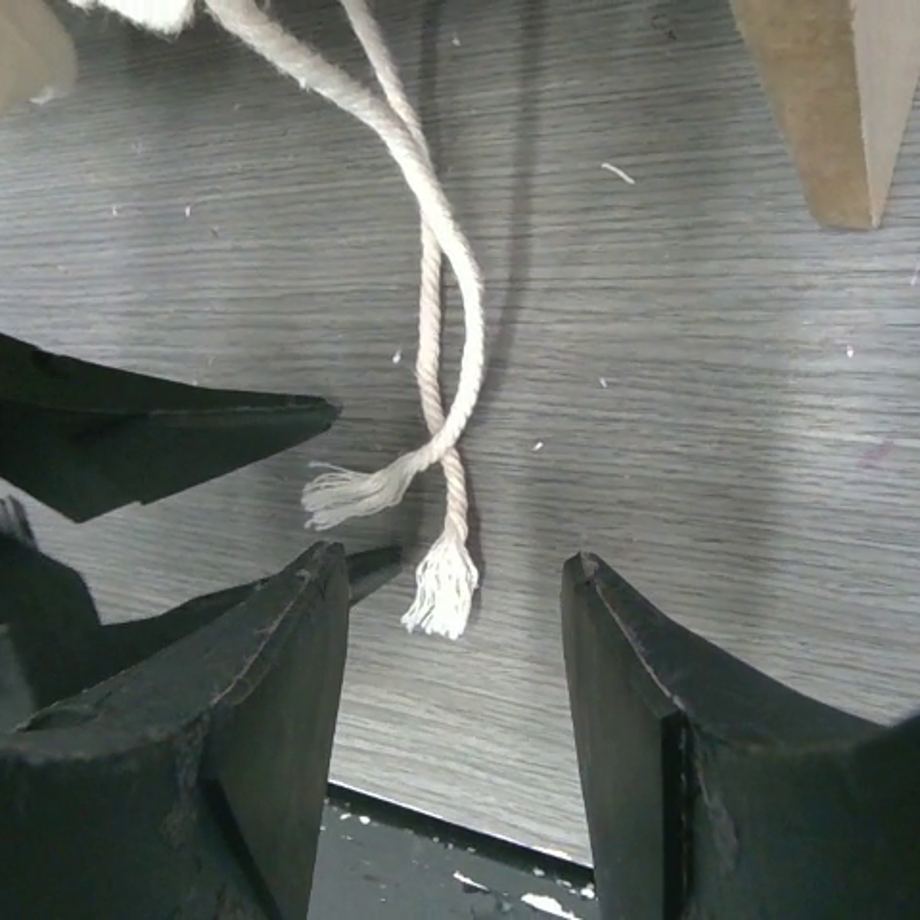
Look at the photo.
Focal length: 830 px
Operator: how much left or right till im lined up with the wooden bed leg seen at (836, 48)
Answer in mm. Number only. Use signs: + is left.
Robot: -44
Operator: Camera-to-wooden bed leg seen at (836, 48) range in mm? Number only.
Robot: 92
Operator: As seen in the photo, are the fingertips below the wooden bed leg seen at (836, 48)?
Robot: yes
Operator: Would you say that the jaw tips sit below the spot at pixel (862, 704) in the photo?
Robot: no
